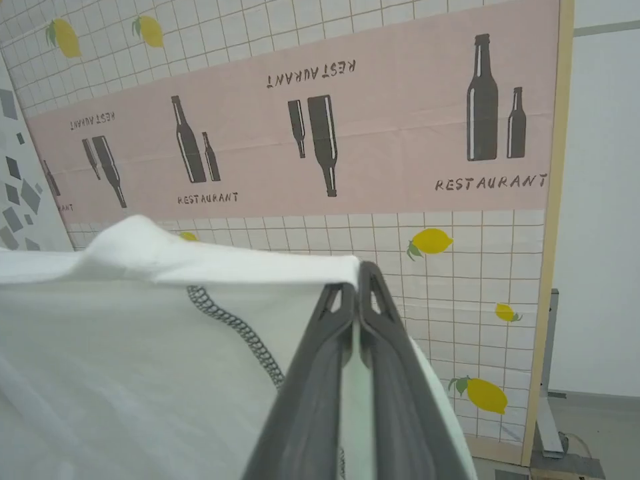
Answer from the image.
farther from camera: the point at (53, 209) or the printed backdrop at (384, 133)? Answer: That's the point at (53, 209).
In three-dimensional space, how far apart are the printed backdrop at (384, 133) and the point at (388, 251) (centimeters)? Answer: It comes to 21.7 cm.
How far from the camera would you say the point at (585, 425) is (centimeters)? Answer: 73.0 cm from the camera.
Which one is deeper in the image, the point at (388, 251) or the point at (28, 97)? Answer: The point at (28, 97) sits farther back.
How far from the point at (365, 215) is the point at (457, 305) (centimeters)? Answer: Best guess: 24.3 cm.
Along the viewing direction, how far away is the point at (457, 305) (centimeters)? Answer: Its depth is about 60.4 cm.
Which is farther from the spot the photo was taken from, the point at (365, 215) or the point at (602, 377)? Answer: It would be the point at (602, 377).
